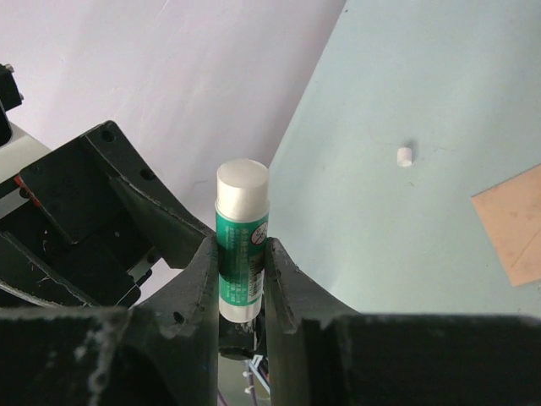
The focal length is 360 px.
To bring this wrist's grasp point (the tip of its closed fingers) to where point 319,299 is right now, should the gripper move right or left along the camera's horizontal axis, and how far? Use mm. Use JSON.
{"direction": "right", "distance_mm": 23}

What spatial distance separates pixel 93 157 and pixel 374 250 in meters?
0.425

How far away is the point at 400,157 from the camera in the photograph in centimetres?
54.5

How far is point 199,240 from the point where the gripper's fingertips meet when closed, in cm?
4.0

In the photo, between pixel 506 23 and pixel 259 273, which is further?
pixel 506 23

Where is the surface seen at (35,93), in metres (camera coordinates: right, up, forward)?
(-0.404, 0.188, 0.592)

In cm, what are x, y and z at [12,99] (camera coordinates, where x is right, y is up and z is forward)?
(-14.7, 5.9, 19.5)

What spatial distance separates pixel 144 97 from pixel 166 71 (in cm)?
6.7

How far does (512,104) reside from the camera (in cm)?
44.9

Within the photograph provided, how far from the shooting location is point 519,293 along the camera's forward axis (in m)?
0.382

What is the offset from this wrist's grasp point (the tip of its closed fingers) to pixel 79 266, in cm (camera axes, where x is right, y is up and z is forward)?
(-8.8, -1.5, 3.3)

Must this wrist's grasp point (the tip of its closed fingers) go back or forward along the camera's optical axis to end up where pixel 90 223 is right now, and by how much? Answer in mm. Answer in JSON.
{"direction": "forward", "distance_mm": 39}

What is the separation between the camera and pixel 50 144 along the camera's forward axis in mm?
625

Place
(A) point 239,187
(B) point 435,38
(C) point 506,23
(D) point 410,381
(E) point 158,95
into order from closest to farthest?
1. (D) point 410,381
2. (A) point 239,187
3. (C) point 506,23
4. (B) point 435,38
5. (E) point 158,95

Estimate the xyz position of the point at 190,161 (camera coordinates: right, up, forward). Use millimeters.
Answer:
(-172, 89, 767)

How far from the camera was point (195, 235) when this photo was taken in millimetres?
180

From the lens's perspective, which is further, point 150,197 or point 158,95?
point 158,95

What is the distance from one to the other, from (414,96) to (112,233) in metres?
0.512

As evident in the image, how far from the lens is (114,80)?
2.134 feet

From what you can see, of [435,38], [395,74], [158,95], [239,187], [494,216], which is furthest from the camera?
[158,95]

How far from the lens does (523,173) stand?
0.415 meters

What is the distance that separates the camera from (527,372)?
3.3 centimetres

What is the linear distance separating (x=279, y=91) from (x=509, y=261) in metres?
0.580

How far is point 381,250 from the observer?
1.709 feet

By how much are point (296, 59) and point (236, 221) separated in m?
0.785

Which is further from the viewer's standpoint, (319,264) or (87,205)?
(319,264)

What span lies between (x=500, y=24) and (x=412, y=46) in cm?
13.2
